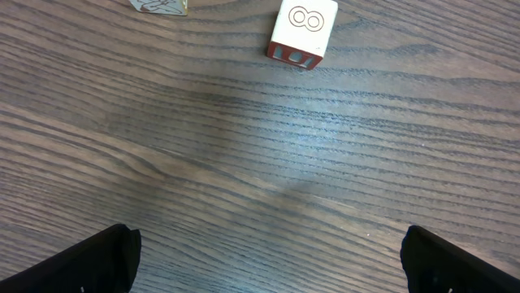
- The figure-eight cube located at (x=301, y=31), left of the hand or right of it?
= right
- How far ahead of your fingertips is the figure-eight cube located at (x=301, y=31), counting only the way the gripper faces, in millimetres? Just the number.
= 84
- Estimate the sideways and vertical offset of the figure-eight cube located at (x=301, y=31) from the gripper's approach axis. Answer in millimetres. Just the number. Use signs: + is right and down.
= 23, -66
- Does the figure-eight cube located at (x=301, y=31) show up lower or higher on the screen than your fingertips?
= higher
